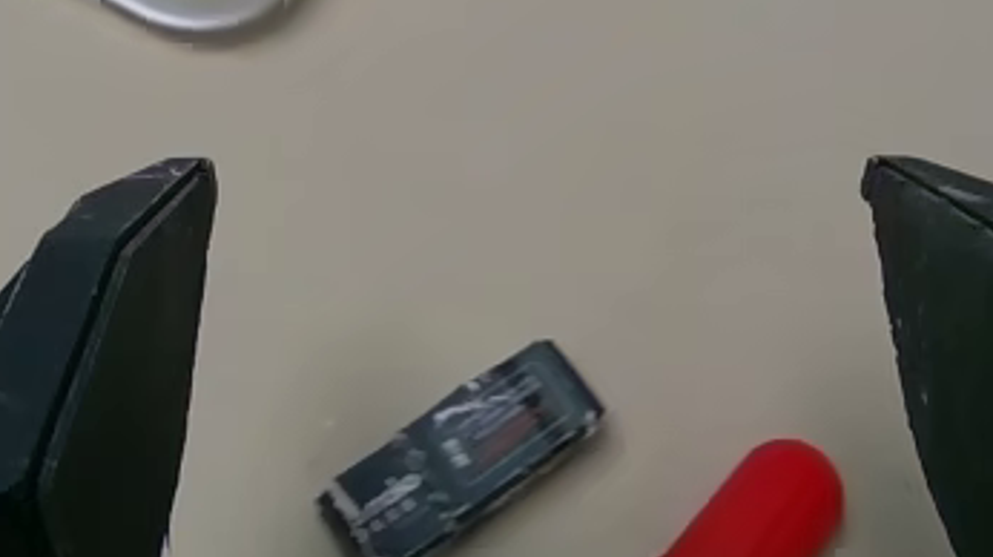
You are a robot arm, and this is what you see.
Input: Tell me how wide the tiny dark grey block at x=463, y=457 is. (Unit: cm)
Output: 1.7 centimetres.
Input: Longest visible extent of the tiny dark grey block at x=463, y=457 in cm?
Output: 4.3 centimetres.
Input: How far away from the viewer does the tiny dark grey block at x=463, y=457 sit in cm?
Output: 16.3 centimetres.
Input: How far is the red marker at x=741, y=529 located from the tiny dark grey block at x=463, y=457 in cm?
Output: 4.3 centimetres.
